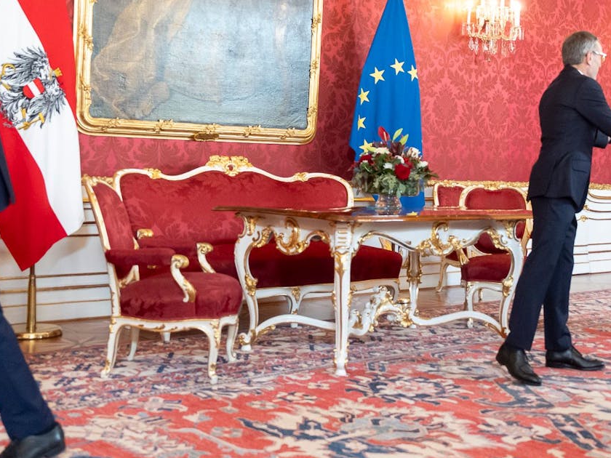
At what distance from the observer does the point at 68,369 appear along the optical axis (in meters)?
4.17

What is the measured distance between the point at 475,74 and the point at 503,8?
2.07 ft

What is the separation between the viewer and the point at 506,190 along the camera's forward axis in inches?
250

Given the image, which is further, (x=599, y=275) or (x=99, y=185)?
(x=599, y=275)

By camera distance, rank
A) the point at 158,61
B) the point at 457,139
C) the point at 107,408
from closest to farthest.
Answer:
the point at 107,408
the point at 158,61
the point at 457,139

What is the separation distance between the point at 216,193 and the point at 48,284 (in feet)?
3.94

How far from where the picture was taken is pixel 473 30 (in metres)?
7.72

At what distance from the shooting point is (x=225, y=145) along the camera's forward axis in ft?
20.8

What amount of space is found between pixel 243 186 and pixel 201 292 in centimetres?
202

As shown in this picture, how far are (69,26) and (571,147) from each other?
2861mm

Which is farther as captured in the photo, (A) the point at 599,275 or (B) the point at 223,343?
(A) the point at 599,275

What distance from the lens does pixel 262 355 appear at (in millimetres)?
4558

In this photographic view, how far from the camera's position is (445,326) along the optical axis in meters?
5.54

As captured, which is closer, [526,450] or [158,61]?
[526,450]

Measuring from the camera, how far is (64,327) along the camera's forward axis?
216 inches

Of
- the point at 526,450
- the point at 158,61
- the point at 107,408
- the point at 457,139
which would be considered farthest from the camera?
the point at 457,139

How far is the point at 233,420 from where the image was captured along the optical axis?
3274mm

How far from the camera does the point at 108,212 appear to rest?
4.66m

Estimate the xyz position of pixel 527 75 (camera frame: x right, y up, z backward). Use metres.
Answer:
(2.10, 1.45, -8.25)

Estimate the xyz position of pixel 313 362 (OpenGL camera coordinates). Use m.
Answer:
(0.04, -0.66, -4.38)

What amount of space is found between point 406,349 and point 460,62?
3.73 m

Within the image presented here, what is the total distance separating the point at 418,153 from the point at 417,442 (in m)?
2.03

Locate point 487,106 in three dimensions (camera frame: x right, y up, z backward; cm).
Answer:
(165, 111, -794)
